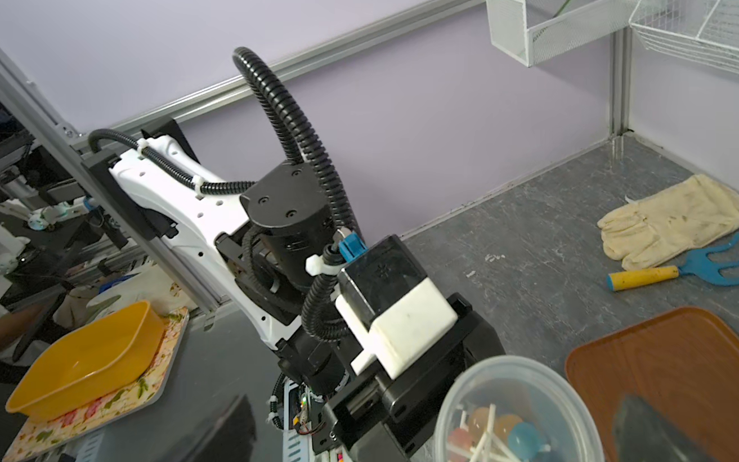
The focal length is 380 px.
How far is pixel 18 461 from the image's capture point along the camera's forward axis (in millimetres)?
793

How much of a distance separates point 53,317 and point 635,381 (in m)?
1.418

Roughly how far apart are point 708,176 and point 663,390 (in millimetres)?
414

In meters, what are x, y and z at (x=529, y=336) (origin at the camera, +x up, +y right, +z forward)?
(-0.150, 0.248, 0.560)

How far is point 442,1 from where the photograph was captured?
2.067 ft

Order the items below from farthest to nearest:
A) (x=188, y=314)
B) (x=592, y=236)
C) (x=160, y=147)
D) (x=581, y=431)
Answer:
(x=188, y=314)
(x=592, y=236)
(x=160, y=147)
(x=581, y=431)

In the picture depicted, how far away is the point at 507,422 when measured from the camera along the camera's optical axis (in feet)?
0.470

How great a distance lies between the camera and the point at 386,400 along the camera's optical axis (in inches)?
8.27

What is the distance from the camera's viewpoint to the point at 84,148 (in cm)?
68.6

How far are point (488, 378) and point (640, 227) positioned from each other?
62.3 centimetres

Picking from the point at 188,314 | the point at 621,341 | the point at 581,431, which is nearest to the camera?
the point at 581,431

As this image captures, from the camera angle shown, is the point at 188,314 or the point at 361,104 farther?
the point at 188,314

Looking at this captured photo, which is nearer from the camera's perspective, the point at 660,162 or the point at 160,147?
the point at 160,147

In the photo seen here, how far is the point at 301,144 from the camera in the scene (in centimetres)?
19.3

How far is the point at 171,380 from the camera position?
80.0 centimetres

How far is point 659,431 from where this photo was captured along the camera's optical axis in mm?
73

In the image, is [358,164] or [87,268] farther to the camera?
[87,268]

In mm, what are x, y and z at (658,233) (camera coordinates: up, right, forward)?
(-5, 488, 570)

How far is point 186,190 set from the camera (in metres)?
0.384

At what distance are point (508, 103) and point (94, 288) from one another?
1.190 m

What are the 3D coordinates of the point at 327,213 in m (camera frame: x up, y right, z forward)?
(0.010, -0.022, 0.230)

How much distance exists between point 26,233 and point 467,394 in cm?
143.2

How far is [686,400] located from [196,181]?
590 millimetres
